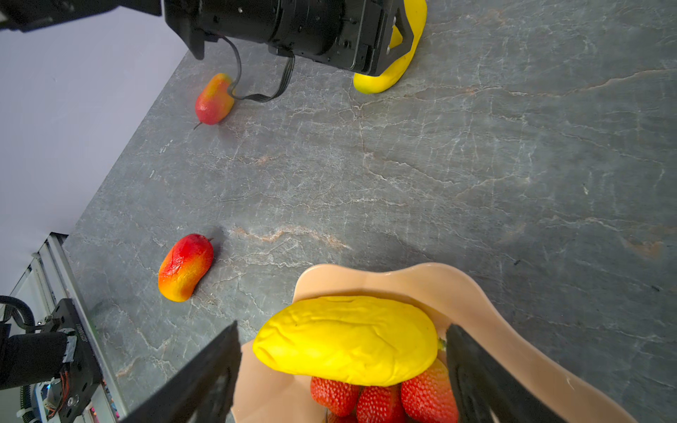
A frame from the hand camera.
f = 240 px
To grab the fruit bowl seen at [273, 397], do I steer left or right? Answer in JSON.
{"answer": "left"}

How far is the fruit bowl in front of your fingers, counting only the direction they point, in cm? Answer in JSON.
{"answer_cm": 4.6}

